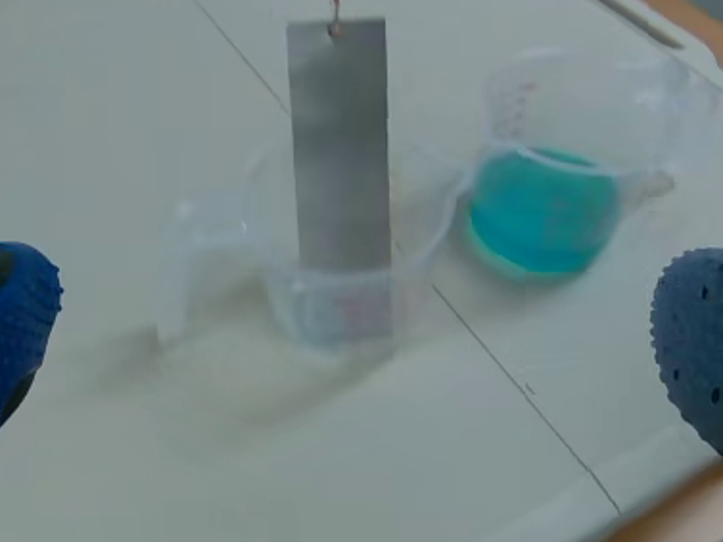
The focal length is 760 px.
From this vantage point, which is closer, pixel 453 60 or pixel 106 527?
pixel 106 527

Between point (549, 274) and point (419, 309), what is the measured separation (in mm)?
73

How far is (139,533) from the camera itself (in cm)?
31.2

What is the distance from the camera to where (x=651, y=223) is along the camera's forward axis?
43.3 centimetres

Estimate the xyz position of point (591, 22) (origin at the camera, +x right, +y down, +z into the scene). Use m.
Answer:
(0.159, -0.174, 0.539)

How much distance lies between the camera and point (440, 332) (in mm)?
382

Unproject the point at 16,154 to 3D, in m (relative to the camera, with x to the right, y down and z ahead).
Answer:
(-0.209, -0.071, 0.437)

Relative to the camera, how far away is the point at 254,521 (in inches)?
12.56

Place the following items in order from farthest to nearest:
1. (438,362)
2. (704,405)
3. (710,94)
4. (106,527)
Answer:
(710,94) → (438,362) → (106,527) → (704,405)

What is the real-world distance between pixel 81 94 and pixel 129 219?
0.12m

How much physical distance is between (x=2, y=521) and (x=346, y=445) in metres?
0.15

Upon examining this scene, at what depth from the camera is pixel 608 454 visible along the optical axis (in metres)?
0.35

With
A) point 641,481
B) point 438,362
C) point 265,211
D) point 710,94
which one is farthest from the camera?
point 710,94

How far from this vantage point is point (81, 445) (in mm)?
332

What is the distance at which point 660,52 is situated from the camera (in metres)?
0.52

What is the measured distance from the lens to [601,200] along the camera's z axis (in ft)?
1.23

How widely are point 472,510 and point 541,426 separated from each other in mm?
53

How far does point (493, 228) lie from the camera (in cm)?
40.0

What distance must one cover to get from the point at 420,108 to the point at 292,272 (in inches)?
7.48

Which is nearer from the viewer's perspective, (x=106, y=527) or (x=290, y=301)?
(x=106, y=527)

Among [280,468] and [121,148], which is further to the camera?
[121,148]

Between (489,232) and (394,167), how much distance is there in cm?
7.5

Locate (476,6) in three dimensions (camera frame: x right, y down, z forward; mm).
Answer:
(81, -189, 543)
